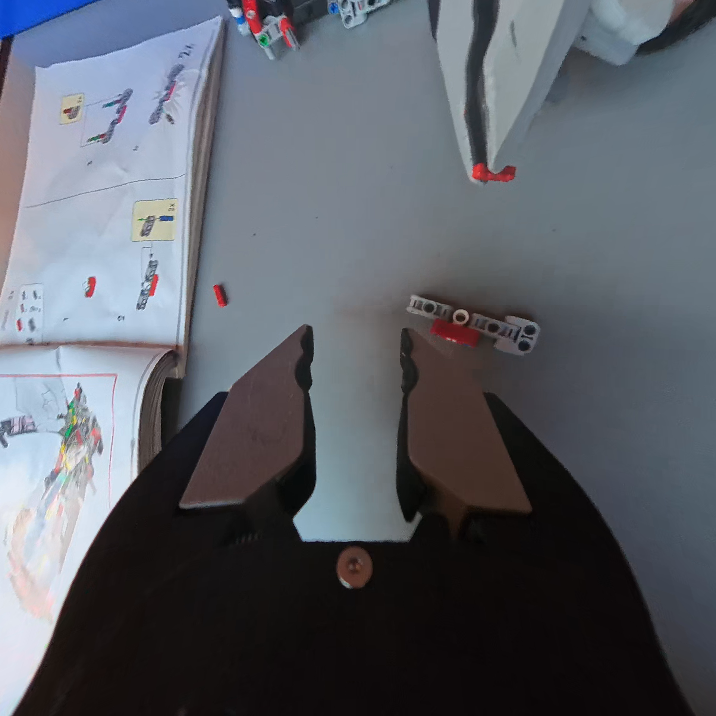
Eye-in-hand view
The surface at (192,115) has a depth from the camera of 20.7 centimetres.
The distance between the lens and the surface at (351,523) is 16.0 centimetres.
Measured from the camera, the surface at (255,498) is 6.4 centimetres away.
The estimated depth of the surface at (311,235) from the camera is 18.7 centimetres.
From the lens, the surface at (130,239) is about 21.6 centimetres away.
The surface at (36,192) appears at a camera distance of 25.9 centimetres.
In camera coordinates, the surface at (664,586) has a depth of 12.3 centimetres.
